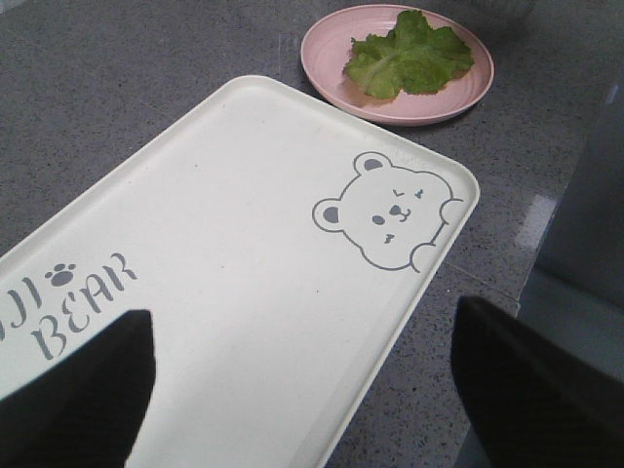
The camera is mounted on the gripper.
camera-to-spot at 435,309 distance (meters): 0.35
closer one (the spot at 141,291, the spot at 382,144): spot at 141,291
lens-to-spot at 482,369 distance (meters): 0.11
